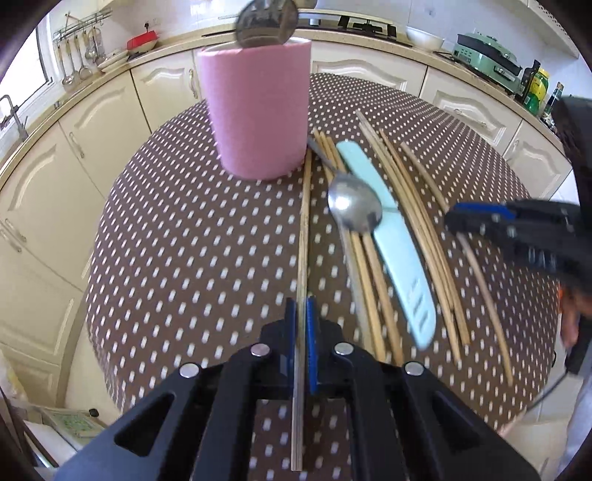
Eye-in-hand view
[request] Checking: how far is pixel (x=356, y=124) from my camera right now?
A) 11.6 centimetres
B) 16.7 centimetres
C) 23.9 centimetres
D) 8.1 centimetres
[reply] C
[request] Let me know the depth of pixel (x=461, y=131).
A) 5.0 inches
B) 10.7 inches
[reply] B
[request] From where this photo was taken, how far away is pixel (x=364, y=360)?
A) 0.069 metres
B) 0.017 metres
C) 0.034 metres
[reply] A
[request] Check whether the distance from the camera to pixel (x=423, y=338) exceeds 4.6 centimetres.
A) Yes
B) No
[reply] A
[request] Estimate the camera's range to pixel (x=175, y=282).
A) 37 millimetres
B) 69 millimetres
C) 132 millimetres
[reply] C
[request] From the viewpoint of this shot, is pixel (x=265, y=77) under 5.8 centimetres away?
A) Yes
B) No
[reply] B
